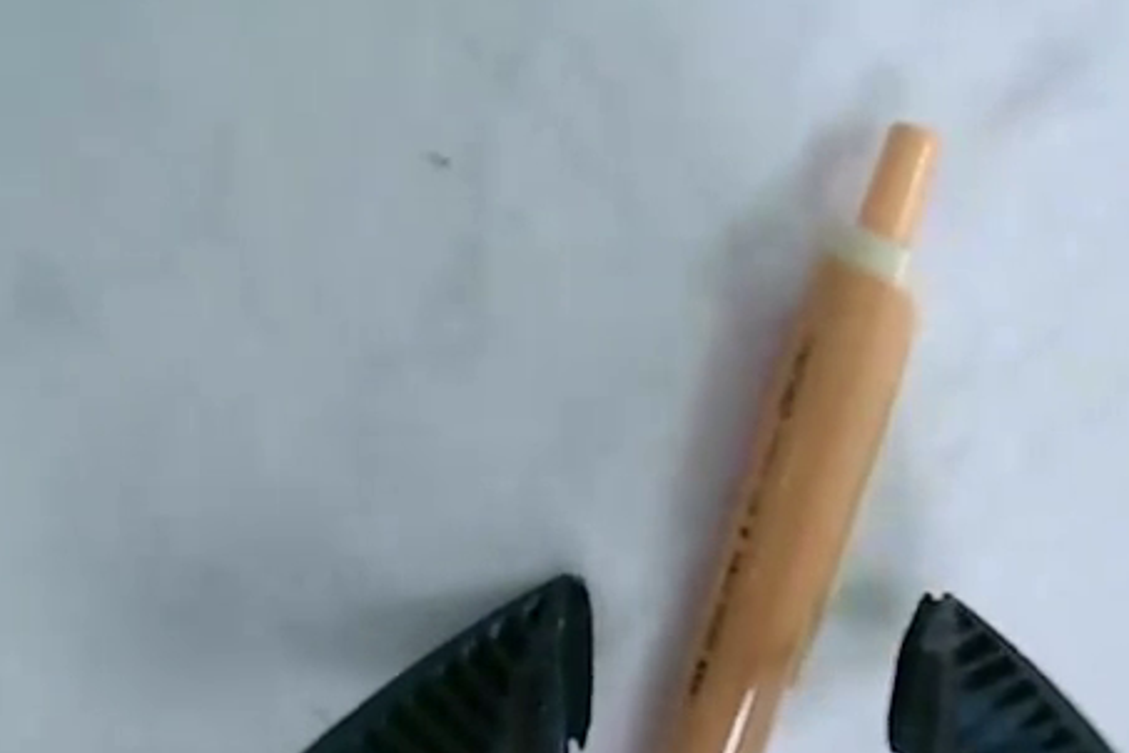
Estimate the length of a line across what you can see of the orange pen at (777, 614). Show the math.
Physical size ≈ 1.6 cm
Opposite edges: (703, 590), (819, 629)
Size in the image = √((819 − 703)² + (629 − 590)²) = 122 px
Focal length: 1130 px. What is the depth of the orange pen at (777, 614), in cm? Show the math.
Depth = focal length × physical size / size in the image = 1130 × 1.6 / 122 = 14.8 cm
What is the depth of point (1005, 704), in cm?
10.6
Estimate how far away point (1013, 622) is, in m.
0.16
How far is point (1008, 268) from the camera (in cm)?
14.1
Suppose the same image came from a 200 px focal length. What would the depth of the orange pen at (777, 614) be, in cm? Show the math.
Depth = focal length × physical size / size in the image = 200 × 1.6 / 122 = 2.6 cm
